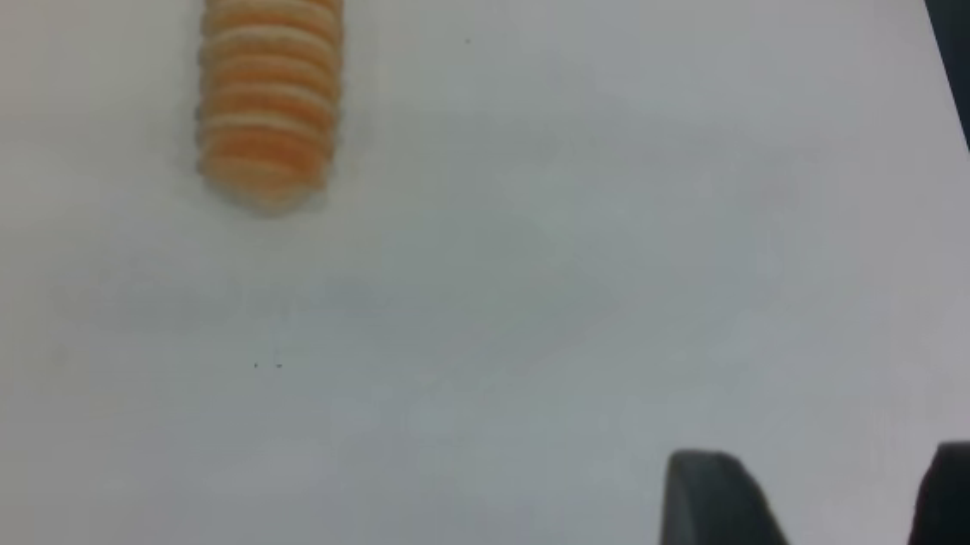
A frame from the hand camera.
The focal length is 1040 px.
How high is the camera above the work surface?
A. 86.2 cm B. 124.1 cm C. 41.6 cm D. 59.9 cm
C.
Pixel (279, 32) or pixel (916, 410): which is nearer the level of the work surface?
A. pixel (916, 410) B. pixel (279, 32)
A.
